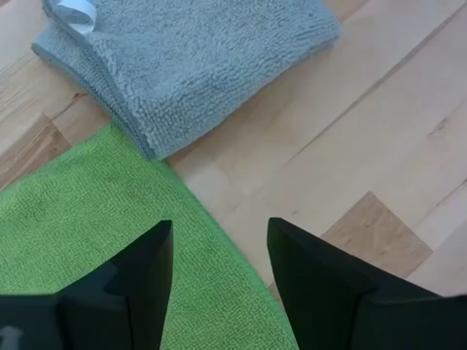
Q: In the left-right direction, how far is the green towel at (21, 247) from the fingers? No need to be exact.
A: About 11cm to the left.
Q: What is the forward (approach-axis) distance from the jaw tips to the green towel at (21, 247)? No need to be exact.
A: About 6cm along the axis.
